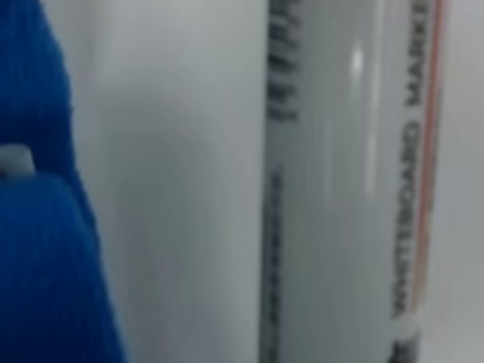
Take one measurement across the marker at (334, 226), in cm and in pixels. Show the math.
Actual size ≈ 1.5 cm
Edges: (264, 224), (428, 229)
Size in pixels = √((428 - 264)² + (229 - 224)²) = 164 px
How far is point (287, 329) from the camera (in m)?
0.10
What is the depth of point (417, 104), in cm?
9.5
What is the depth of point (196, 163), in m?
0.18
